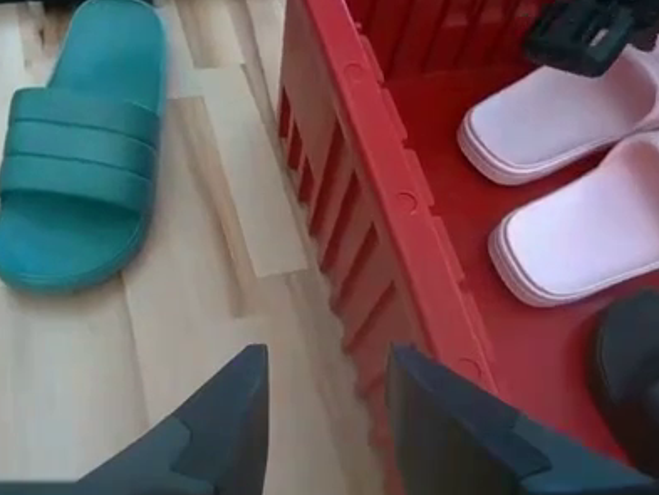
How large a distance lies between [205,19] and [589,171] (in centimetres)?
36.8

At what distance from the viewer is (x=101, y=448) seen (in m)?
0.322

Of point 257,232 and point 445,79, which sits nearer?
point 257,232

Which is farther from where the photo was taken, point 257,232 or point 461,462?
point 257,232

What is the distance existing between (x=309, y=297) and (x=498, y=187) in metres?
0.188

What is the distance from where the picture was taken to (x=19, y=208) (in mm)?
349

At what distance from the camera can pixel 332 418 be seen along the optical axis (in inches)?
14.28

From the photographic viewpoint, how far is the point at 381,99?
23.1 centimetres

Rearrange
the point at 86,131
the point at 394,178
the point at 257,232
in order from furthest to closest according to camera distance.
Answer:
the point at 257,232
the point at 86,131
the point at 394,178

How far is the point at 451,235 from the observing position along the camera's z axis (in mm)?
436

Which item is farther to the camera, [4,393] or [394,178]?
[4,393]

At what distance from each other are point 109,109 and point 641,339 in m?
0.398

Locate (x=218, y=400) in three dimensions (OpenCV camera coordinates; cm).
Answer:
(-1.6, 2.2, 7.7)

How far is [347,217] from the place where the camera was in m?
0.307

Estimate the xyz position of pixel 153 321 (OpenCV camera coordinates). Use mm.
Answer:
(-122, 51, 366)

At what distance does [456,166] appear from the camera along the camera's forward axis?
0.467 m

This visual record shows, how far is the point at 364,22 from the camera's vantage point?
0.429m

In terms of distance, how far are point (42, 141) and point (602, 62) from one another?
0.352m

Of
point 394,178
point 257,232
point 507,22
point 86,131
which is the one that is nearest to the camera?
point 394,178

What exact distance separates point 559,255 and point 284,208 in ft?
0.672

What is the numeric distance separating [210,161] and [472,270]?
0.222m

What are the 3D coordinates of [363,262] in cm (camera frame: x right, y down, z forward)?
(1.8, 0.9, 30.9)

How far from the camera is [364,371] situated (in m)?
0.353
